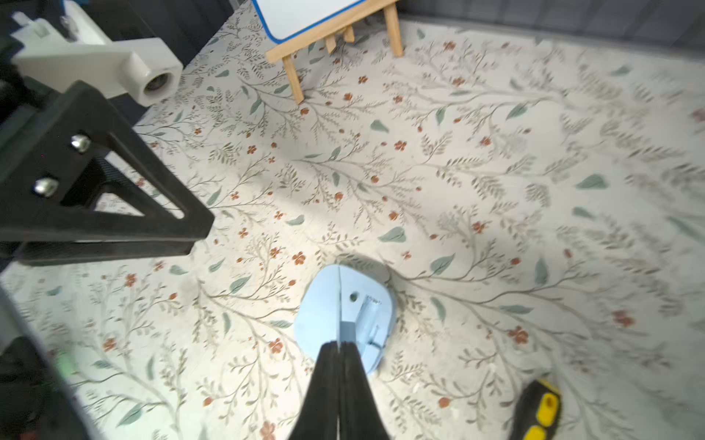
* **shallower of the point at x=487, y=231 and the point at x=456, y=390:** The point at x=456, y=390
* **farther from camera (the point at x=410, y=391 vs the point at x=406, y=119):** The point at x=406, y=119
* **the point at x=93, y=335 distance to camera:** 0.340 metres
